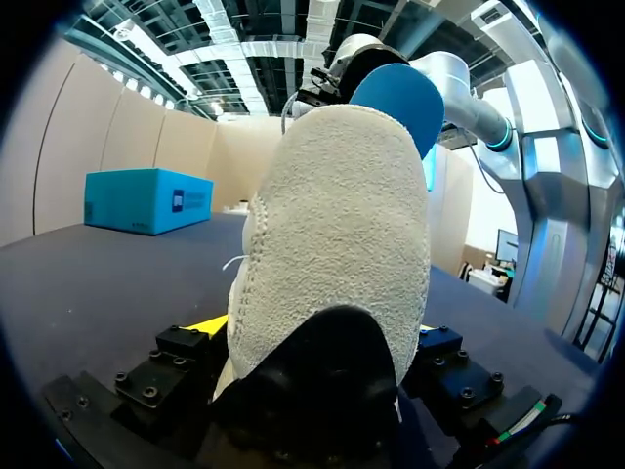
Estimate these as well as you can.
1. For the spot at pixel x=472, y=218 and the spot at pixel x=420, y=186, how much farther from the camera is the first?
~2.26 m
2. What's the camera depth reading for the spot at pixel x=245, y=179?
~2.28 m
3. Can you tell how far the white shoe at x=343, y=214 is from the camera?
~0.06 m
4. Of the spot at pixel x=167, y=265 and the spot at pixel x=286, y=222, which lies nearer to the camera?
the spot at pixel x=286, y=222
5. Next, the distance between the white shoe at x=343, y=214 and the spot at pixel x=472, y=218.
~3.26 m
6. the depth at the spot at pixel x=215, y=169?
~2.33 m
